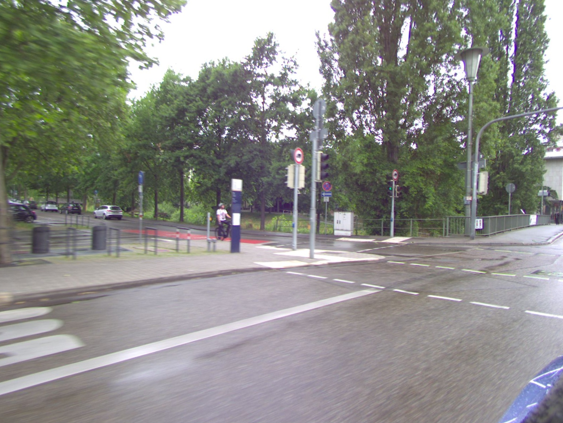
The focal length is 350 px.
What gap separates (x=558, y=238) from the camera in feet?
63.1

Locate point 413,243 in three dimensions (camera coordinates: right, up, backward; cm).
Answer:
(623, -144, -1708)

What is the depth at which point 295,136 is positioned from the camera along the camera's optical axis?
2688 cm

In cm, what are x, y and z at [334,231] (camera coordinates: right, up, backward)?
(338, -123, -2272)

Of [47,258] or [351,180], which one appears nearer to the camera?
[47,258]

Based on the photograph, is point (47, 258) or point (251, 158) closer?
point (47, 258)

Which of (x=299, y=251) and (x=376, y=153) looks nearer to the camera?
(x=299, y=251)

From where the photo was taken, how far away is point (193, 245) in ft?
48.1

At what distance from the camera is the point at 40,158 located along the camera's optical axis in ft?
85.2

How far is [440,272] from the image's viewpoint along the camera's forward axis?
29.3 feet

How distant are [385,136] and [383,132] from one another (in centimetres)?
20

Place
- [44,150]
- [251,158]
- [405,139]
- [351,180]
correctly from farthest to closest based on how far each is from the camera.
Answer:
1. [44,150]
2. [251,158]
3. [351,180]
4. [405,139]

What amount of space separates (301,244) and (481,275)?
8318 mm

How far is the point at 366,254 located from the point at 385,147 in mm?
12080

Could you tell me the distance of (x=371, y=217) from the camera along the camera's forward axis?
21.5 meters

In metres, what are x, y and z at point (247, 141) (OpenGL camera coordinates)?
(-2.83, 5.66, -29.22)

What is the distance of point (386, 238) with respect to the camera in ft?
62.7

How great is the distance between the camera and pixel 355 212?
22240 millimetres

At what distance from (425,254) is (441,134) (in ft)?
32.7

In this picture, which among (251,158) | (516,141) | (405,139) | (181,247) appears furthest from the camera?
(516,141)

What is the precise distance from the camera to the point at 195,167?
25998 mm

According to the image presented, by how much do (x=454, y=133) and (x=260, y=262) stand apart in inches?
598

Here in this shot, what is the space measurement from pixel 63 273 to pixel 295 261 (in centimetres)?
585
